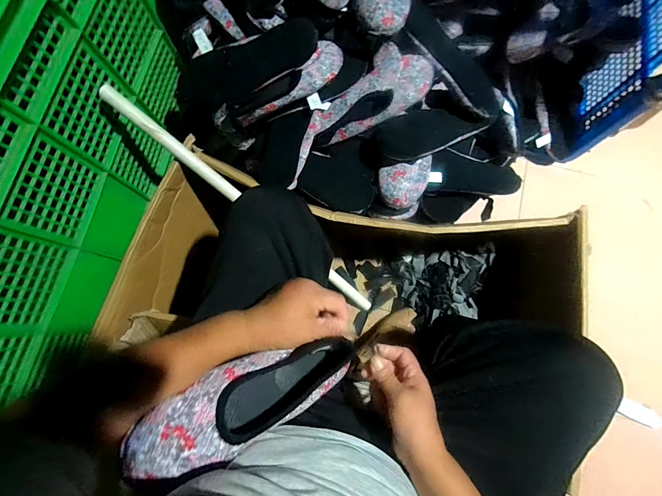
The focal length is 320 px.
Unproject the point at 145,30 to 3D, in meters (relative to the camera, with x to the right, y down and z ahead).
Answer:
(-0.347, -0.406, 0.602)

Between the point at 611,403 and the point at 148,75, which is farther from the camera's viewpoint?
the point at 148,75

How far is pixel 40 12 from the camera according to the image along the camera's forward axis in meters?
0.416

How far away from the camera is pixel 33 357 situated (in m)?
0.512

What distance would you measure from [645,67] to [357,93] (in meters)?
0.637

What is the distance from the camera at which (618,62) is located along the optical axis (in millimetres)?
770

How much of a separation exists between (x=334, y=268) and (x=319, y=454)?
512mm

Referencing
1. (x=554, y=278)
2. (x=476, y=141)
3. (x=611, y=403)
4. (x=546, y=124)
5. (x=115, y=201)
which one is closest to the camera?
(x=611, y=403)

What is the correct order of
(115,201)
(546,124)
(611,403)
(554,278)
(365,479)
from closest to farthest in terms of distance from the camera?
1. (365,479)
2. (611,403)
3. (554,278)
4. (115,201)
5. (546,124)

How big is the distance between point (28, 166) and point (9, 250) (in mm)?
119

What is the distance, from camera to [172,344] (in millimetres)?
328

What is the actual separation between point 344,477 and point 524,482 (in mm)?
247

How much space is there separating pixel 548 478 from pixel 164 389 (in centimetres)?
45.6

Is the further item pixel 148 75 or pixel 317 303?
pixel 148 75

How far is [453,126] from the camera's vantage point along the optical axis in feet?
2.106

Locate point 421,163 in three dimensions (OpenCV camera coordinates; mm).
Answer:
(177, -167, 634)

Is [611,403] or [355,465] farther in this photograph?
[611,403]

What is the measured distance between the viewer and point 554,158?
849mm

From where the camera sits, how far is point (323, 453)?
0.335 meters

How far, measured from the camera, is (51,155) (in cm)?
47.4

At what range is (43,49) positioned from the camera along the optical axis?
42.9 centimetres

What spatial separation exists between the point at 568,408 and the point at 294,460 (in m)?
0.348

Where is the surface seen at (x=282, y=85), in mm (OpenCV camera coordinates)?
(-88, -296, 588)
